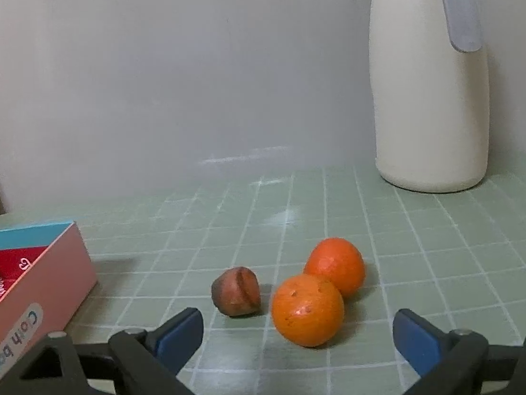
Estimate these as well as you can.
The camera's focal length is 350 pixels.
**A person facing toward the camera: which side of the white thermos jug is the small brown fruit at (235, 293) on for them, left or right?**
Right.

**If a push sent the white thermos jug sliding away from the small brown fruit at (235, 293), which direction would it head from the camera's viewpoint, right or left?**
Right.

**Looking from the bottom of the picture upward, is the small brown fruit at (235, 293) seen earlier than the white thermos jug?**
Yes.

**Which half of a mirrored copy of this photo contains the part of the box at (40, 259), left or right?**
Right.

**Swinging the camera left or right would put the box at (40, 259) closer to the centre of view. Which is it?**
Left.

